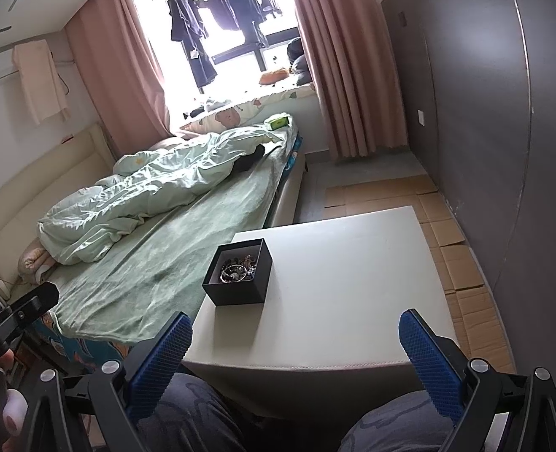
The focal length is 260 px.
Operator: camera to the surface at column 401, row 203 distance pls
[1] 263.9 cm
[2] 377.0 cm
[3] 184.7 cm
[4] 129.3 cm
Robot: [4] 129.3 cm
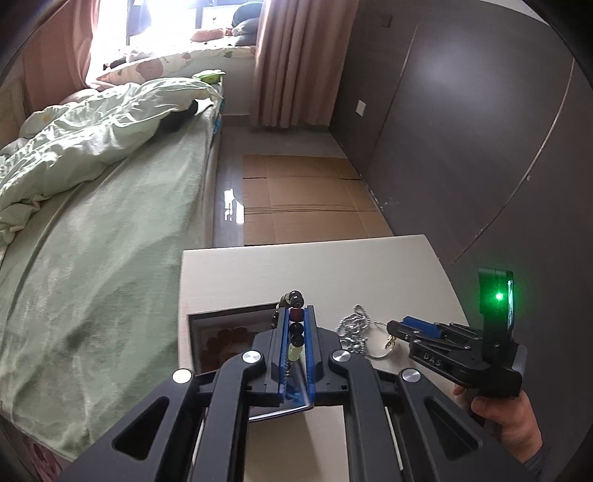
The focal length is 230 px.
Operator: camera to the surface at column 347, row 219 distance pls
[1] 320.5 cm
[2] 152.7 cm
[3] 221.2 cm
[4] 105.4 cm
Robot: [4] 105.4 cm
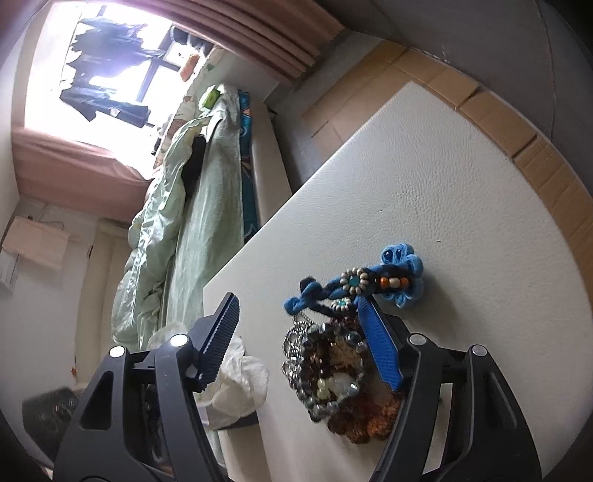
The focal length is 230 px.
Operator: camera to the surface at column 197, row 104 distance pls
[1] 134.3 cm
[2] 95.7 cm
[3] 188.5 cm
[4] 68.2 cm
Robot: [1] 134.3 cm
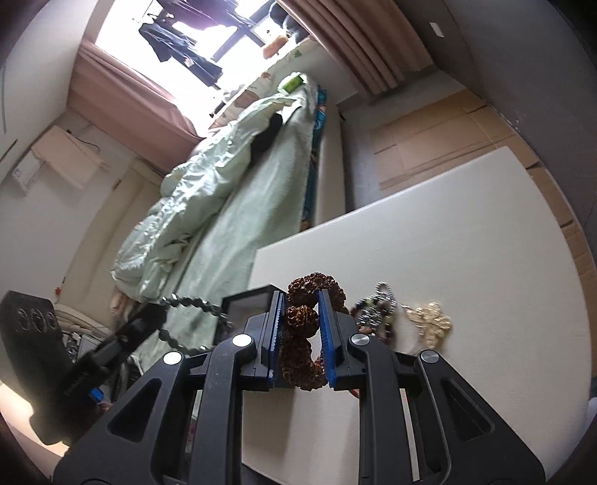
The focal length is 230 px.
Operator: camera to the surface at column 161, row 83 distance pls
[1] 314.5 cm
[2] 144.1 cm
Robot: [2] 144.1 cm
